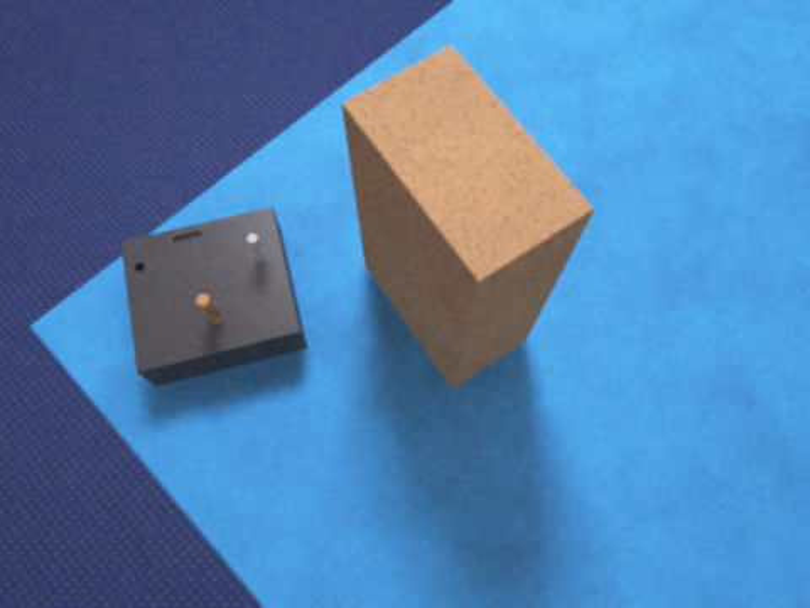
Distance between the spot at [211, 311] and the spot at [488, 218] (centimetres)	24.2
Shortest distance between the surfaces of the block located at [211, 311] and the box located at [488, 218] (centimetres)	6.3
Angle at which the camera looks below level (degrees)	69
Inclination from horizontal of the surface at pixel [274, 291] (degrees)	0
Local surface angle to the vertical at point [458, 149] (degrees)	90
